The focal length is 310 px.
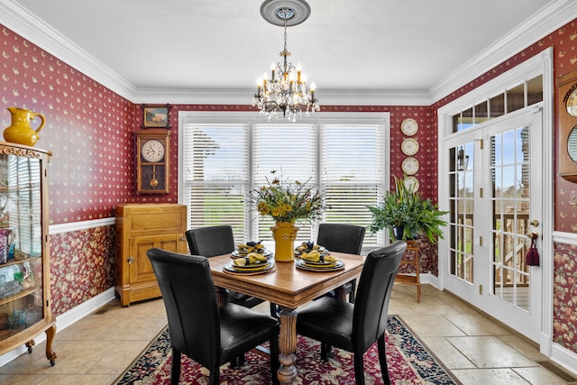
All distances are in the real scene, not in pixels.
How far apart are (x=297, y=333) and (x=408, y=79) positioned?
3.36 m

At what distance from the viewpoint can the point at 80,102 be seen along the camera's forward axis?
10.8 ft

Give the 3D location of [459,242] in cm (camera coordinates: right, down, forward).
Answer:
(209, 62, 380)

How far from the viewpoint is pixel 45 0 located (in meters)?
2.30

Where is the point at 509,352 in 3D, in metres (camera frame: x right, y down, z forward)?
(1.81, 1.30, 2.53)

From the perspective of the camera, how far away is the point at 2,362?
7.61 ft

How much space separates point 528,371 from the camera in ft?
7.43

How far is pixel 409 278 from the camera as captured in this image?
3.79m

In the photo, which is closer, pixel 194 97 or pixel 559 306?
pixel 559 306

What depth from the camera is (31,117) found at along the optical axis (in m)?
2.26

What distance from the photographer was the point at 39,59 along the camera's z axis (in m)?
2.73

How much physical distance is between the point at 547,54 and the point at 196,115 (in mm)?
3864

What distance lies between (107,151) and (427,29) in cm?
370

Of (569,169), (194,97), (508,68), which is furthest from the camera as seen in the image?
(194,97)

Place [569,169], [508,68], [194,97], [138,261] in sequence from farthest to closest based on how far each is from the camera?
1. [194,97]
2. [138,261]
3. [508,68]
4. [569,169]

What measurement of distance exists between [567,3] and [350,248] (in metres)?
2.50

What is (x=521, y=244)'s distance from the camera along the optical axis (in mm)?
2848

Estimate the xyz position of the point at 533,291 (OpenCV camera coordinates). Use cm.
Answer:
(210, 85, 265)

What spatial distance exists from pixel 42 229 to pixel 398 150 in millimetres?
4099

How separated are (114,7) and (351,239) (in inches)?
108

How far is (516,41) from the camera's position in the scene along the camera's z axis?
2797mm

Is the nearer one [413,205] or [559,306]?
[559,306]

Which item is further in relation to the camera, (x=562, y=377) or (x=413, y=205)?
(x=413, y=205)
